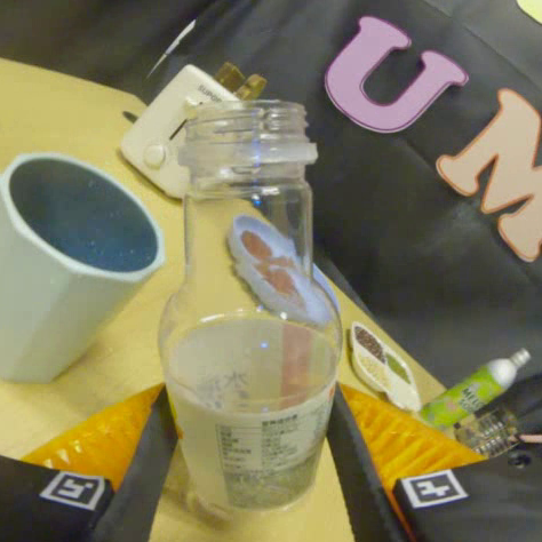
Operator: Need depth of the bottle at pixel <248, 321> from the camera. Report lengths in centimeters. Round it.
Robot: about 10cm
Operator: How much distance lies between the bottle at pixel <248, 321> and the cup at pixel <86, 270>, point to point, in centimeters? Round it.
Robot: about 7cm
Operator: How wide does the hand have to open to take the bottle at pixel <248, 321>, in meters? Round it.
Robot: about 0.05m
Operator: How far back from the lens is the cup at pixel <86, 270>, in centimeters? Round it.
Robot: about 13cm
